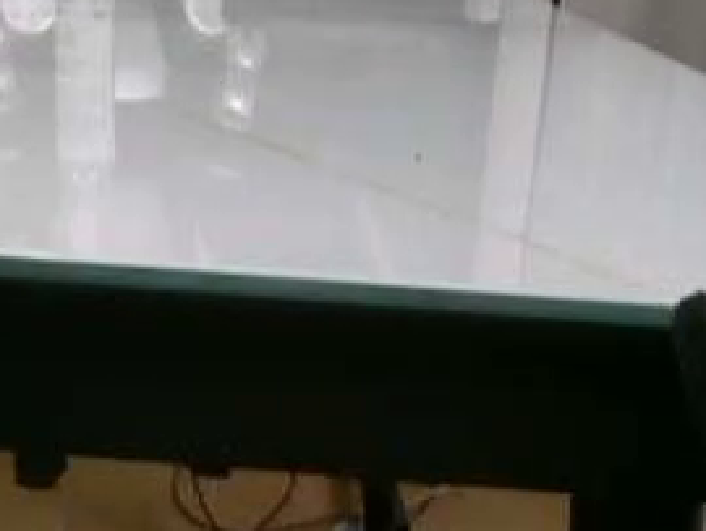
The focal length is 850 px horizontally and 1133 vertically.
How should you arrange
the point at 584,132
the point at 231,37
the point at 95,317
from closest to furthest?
the point at 95,317
the point at 584,132
the point at 231,37

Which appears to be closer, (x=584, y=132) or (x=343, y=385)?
(x=343, y=385)

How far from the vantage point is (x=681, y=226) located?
27.0cm

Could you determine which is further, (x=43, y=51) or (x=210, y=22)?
(x=210, y=22)

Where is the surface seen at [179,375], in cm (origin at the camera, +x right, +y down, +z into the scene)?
(-4.4, 2.1, 20.8)

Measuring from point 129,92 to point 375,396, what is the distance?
183 mm

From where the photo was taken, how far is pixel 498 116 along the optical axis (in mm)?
371

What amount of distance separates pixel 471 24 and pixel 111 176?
1.258ft

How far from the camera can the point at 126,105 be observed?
0.33 m

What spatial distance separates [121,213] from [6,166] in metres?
0.05

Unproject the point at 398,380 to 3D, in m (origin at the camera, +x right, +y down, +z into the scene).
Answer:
(0.011, 0.022, 0.213)

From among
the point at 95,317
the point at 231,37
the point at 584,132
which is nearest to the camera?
the point at 95,317

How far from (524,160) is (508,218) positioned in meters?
0.06

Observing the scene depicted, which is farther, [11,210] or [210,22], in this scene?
[210,22]

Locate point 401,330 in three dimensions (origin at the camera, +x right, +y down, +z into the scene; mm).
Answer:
(11, 12, 209)

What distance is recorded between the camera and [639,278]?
9.03 inches

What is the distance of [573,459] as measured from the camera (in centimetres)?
22.6

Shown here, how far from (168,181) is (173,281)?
6.2 centimetres

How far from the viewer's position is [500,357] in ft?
0.70

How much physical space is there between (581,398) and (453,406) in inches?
1.24

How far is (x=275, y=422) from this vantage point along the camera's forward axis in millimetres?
214

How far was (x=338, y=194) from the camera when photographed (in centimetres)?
26.4

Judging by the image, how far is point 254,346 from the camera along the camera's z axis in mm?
207
